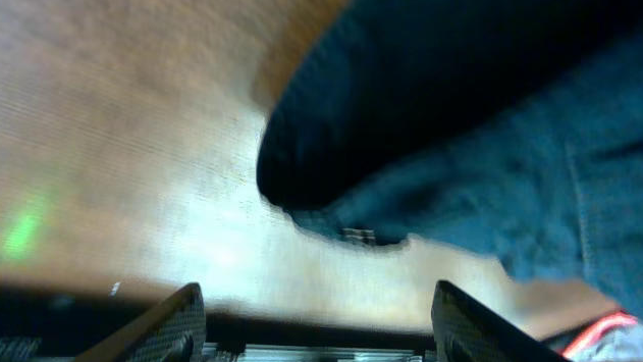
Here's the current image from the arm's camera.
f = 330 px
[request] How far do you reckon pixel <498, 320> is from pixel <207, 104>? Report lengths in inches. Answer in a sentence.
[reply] A string stretched from pixel <498, 320> to pixel <207, 104> would measure 3.5 inches.
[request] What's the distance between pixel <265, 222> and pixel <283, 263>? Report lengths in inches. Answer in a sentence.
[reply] The straight-line distance between pixel <265, 222> and pixel <283, 263> is 1.6 inches.
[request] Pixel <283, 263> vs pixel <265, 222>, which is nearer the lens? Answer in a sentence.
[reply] Measured from the camera, the closer of pixel <283, 263> and pixel <265, 222> is pixel <265, 222>.
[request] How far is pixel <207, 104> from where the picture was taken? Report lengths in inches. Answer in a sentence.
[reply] Pixel <207, 104> sits 3.7 inches from the camera.
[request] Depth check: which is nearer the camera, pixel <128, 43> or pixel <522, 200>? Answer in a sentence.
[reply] Of pixel <128, 43> and pixel <522, 200>, the camera is closer to pixel <128, 43>.
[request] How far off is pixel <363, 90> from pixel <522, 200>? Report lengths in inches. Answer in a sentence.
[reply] distance from pixel <522, 200> to pixel <363, 90> is roughly 3.4 inches
